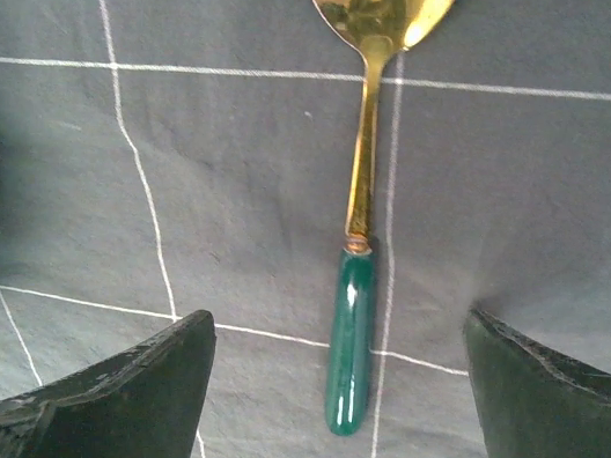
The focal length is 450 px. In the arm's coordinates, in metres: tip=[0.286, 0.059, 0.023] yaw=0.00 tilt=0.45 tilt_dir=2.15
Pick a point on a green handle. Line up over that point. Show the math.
Green handle: pixel (348, 376)
Going straight down, the gripper lands at: (342, 307)
Gap right in the image ~ 0.003 m
Gap up in the image ~ -0.029 m
Image right, in the arm's axes = (cos(yaw), sin(yaw)) = (cos(0.00), sin(0.00)) = (1.000, 0.000)
Image up, in the arm's axes = (-sin(yaw), cos(yaw)) = (0.000, 1.000)
Move = gap right * image right + gap up * image up = 0.003 * (1.000, 0.000) + (-0.029) * (0.000, 1.000) = (0.003, -0.029) m
New position = tip + move = (0.286, 0.059) + (0.003, -0.029) = (0.289, 0.030) m
Distance to move = sqrt(0.003**2 + (-0.029)**2) = 0.029 m
Lined up before the move (within 0.02 m)? 0.029 >= 0.02, so no
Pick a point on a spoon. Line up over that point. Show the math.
Spoon: pixel (380, 23)
Going straight down, the gripper lands at: (342, 307)
Gap right in the image ~ 0.008 m
Gap up in the image ~ 0.086 m
Image right, in the arm's axes = (cos(yaw), sin(yaw)) = (cos(0.00), sin(0.00)) = (1.000, 0.000)
Image up, in the arm's axes = (-sin(yaw), cos(yaw)) = (0.000, 1.000)
Move = gap right * image right + gap up * image up = 0.008 * (1.000, 0.000) + 0.086 * (0.000, 1.000) = (0.008, 0.086) m
New position = tip + move = (0.286, 0.059) + (0.008, 0.086) = (0.294, 0.145) m
Distance to move = sqrt(0.008**2 + 0.086**2) = 0.086 m
Lined up before the move (within 0.02 m)? 0.086 >= 0.02, so no
